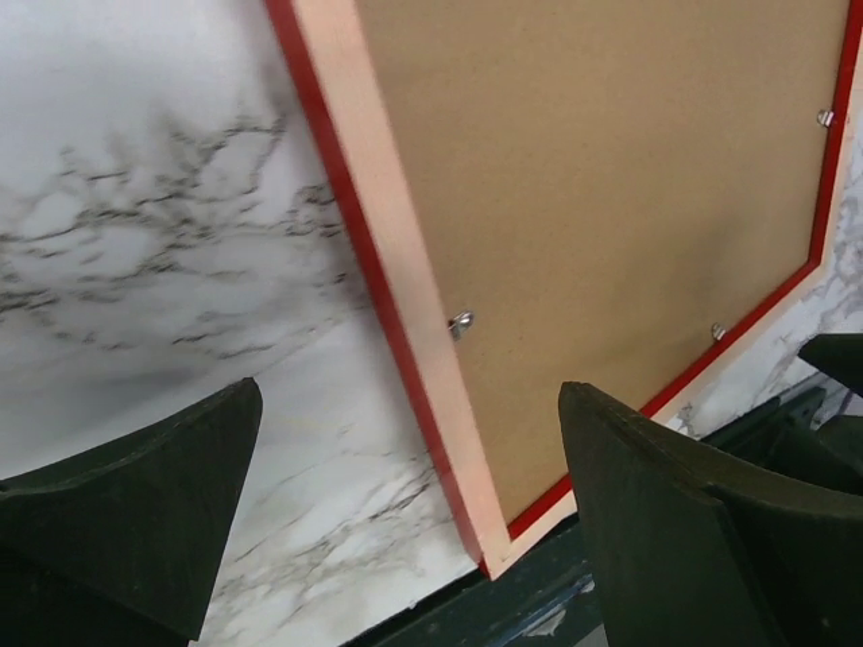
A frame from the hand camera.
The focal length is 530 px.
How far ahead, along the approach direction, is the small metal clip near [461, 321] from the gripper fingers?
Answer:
Roughly 5 centimeters
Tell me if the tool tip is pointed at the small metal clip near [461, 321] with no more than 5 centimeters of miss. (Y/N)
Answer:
Y
